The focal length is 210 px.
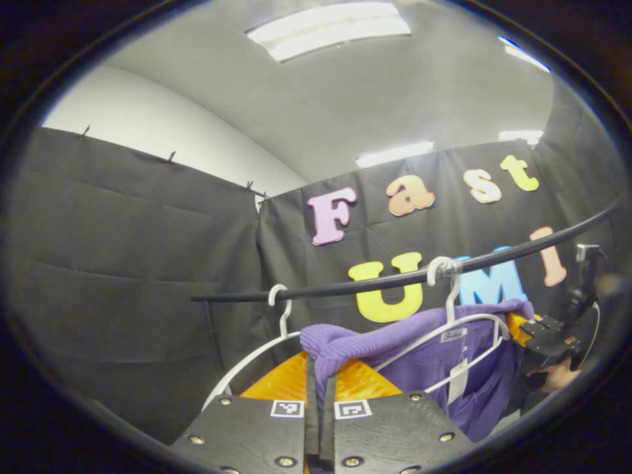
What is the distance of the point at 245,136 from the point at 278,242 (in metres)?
1.65

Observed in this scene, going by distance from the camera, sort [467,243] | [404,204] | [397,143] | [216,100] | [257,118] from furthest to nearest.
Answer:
[397,143], [257,118], [216,100], [404,204], [467,243]

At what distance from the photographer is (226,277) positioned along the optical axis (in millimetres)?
1004

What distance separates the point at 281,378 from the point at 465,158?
4.060 ft

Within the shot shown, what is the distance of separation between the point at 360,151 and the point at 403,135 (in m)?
0.65

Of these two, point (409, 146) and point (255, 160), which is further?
point (409, 146)

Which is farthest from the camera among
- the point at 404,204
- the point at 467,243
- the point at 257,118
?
the point at 257,118

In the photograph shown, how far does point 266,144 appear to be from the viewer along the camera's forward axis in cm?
233.4

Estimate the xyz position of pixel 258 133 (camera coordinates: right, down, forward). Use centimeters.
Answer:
(-66.9, -137.1, 212.9)

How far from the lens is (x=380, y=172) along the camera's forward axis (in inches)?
43.80

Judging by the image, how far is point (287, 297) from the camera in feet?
1.01

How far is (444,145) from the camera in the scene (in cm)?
218.0

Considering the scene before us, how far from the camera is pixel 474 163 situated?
0.80 metres

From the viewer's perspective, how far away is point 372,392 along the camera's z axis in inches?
2.83

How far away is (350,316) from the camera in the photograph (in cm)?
84.8

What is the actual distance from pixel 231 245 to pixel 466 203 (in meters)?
1.25

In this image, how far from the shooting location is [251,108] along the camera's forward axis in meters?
1.71

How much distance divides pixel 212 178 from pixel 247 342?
1.11 meters

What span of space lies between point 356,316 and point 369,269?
0.24 meters

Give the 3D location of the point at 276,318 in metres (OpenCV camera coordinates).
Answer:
(-0.208, 0.490, 1.029)

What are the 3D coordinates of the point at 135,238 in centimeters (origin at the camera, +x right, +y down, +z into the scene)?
(-78.0, 0.4, 66.5)

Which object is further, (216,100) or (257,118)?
(257,118)
